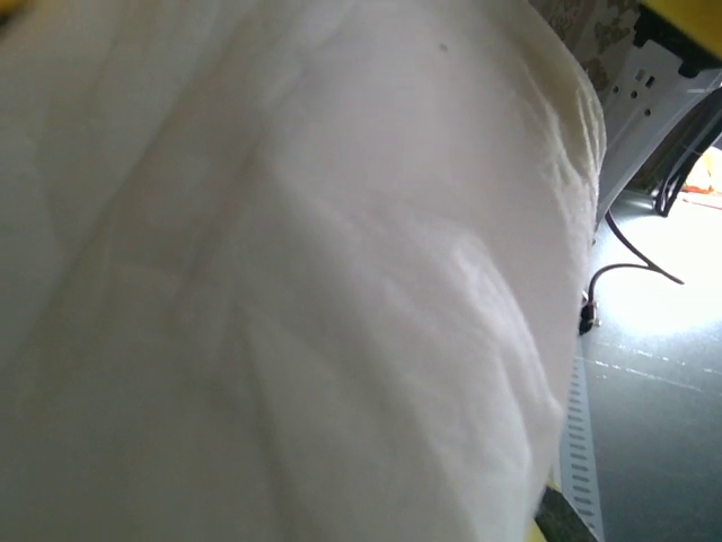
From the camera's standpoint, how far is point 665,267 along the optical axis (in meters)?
0.667

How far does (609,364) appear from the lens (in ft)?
1.815

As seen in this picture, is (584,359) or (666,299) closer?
(584,359)

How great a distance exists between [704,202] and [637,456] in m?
0.525

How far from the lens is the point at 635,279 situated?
0.646 meters

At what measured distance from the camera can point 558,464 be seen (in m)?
0.470

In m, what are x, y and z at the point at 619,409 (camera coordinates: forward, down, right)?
(0.518, 0.163, 0.303)

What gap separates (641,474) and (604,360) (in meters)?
0.135

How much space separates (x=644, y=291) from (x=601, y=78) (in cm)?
31.4

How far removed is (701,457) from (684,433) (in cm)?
2.8

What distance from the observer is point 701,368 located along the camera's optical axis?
1.837ft

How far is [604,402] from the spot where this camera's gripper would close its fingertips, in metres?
0.527

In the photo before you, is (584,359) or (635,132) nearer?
(635,132)

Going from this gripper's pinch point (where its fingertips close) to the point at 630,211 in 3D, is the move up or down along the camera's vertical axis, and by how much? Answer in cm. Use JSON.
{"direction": "up", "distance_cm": 13.5}

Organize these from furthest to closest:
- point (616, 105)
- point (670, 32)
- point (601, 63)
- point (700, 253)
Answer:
point (700, 253), point (601, 63), point (616, 105), point (670, 32)

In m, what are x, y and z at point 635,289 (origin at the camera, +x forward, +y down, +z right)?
(0.634, 0.026, 0.394)

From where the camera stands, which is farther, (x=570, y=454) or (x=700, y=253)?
(x=700, y=253)

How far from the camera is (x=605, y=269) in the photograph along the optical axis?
650 mm

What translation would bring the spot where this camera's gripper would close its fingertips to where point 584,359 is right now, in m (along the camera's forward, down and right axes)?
(0.460, 0.077, 0.277)

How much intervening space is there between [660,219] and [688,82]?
492 mm

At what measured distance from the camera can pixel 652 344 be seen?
0.576m

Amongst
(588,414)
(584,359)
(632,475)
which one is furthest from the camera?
(584,359)

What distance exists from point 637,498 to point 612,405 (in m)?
0.101

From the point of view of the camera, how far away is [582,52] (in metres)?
0.613

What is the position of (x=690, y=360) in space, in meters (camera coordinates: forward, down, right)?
(0.566, 0.116, 0.425)

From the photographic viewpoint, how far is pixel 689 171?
0.708 m
